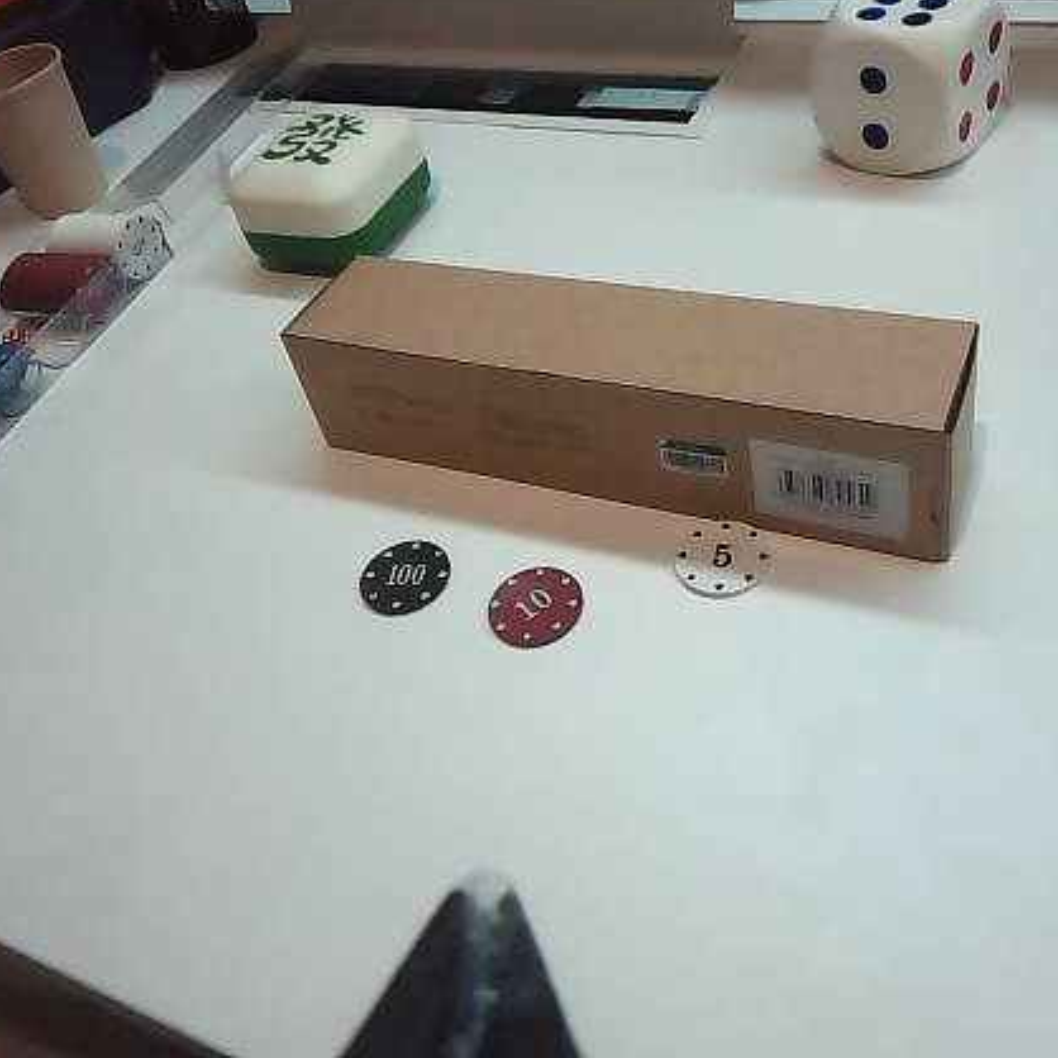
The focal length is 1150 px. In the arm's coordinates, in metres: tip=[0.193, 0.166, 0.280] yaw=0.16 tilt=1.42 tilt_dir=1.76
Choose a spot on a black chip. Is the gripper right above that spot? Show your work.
Black chip: pixel (403, 578)
Going straight down, the gripper lands: below the image
Offset right in the image: about -0.125 m
Offset up in the image: about 0.279 m
Image right, in the arm's axes = (cos(yaw), sin(yaw)) = (cos(0.16), sin(0.16)) = (0.987, 0.159)
Image up, in the arm's axes = (-sin(yaw), cos(yaw)) = (-0.159, 0.987)
Move = offset right * image right + offset up * image up = -0.125 * (0.987, 0.159) + 0.279 * (-0.159, 0.987) = (-0.168, 0.255) m
Goal = tip + move = (0.193, 0.166) + (-0.168, 0.255) = (0.025, 0.421) m
Distance to move = sqrt((-0.168)^2 + 0.255^2) = 0.305 m
Lined up (within 0.02 m)? 0.305 >= 0.02, so no
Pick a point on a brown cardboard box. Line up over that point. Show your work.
Brown cardboard box: pixel (818, 423)
Going straight down, the gripper lands: below the image
Offset right in the image: about 0.051 m
Offset up in the image: about 0.275 m
Image right, in the arm's axes = (cos(yaw), sin(yaw)) = (cos(0.16), sin(0.16)) = (0.987, 0.159)
Image up, in the arm's axes = (-sin(yaw), cos(yaw)) = (-0.159, 0.987)
Move = offset right * image right + offset up * image up = 0.051 * (0.987, 0.159) + 0.275 * (-0.159, 0.987) = (0.007, 0.280) m
Goal = tip + move = (0.193, 0.166) + (0.007, 0.280) = (0.200, 0.446) m
Distance to move = sqrt(0.007^2 + 0.280^2) = 0.280 m
Lined up to begin with (within 0.02 m)? 0.280 >= 0.02, so no
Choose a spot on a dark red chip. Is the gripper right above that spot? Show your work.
Dark red chip: pixel (537, 603)
Going straight down, the gripper lands: below the image
Offset right in the image: about -0.067 m
Offset up in the image: about 0.258 m
Image right, in the arm's axes = (cos(yaw), sin(yaw)) = (cos(0.16), sin(0.16)) = (0.987, 0.159)
Image up, in the arm's axes = (-sin(yaw), cos(yaw)) = (-0.159, 0.987)
Move = offset right * image right + offset up * image up = -0.067 * (0.987, 0.159) + 0.258 * (-0.159, 0.987) = (-0.107, 0.244) m
Goal = tip + move = (0.193, 0.166) + (-0.107, 0.244) = (0.086, 0.410) m
Distance to move = sqrt((-0.107)^2 + 0.244^2) = 0.266 m
Lined up (within 0.02 m)? 0.266 >= 0.02, so no
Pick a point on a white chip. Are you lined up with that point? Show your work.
White chip: pixel (722, 558)
Going straight down, the gripper lands: below the image
Offset right in the image: about 0.008 m
Offset up in the image: about 0.271 m
Image right, in the arm's axes = (cos(yaw), sin(yaw)) = (cos(0.16), sin(0.16)) = (0.987, 0.159)
Image up, in the arm's axes = (-sin(yaw), cos(yaw)) = (-0.159, 0.987)
Move = offset right * image right + offset up * image up = 0.008 * (0.987, 0.159) + 0.271 * (-0.159, 0.987) = (-0.035, 0.269) m
Goal = tip + move = (0.193, 0.166) + (-0.035, 0.269) = (0.158, 0.435) m
Distance to move = sqrt((-0.035)^2 + 0.269^2) = 0.271 m
Lined up (within 0.02 m)? 0.271 >= 0.02, so no
